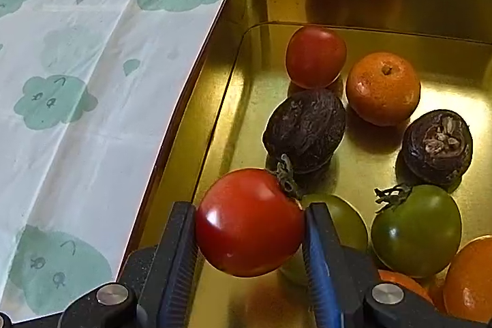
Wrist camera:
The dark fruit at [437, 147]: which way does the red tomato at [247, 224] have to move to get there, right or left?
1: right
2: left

1

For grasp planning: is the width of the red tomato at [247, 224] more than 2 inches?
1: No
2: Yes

1

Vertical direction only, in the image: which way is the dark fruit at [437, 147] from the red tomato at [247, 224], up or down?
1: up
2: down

1

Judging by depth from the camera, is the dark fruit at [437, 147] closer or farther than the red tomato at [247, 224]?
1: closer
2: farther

2

